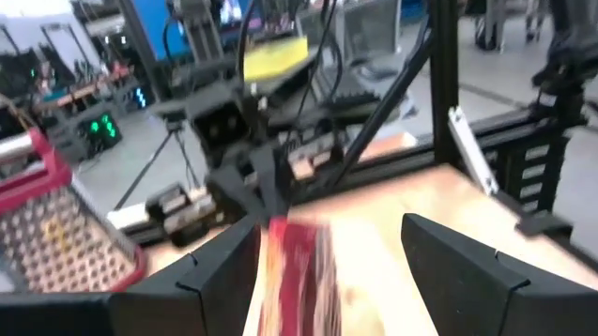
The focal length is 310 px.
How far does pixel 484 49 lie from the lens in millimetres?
4330

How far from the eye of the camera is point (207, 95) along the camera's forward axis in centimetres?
26.5

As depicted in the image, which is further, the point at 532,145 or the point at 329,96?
the point at 329,96

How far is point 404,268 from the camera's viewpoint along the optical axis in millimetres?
382

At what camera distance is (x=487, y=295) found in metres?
0.063

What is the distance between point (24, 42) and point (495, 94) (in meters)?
5.609

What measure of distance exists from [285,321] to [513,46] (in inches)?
209.61

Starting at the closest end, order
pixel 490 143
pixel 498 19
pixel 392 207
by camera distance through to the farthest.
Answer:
1. pixel 392 207
2. pixel 490 143
3. pixel 498 19

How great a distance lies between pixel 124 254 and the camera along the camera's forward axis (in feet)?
1.512

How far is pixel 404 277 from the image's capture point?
371 millimetres

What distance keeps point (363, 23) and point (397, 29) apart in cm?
23.9

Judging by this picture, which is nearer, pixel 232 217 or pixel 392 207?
pixel 232 217

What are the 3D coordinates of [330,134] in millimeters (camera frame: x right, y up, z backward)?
(30, 32, -289)

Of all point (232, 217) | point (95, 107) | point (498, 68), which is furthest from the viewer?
point (95, 107)

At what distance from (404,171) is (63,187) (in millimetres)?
530

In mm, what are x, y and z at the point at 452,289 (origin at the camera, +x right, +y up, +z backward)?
(39, -31, -76)

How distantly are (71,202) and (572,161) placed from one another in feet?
8.009

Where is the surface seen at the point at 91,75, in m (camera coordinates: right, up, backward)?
(-3.011, 1.342, -4.414)

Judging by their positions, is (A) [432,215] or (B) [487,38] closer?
(A) [432,215]

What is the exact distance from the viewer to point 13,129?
3569 mm

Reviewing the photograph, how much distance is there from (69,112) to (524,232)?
16.899 ft

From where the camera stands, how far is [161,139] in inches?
167.22

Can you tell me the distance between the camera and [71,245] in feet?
1.359
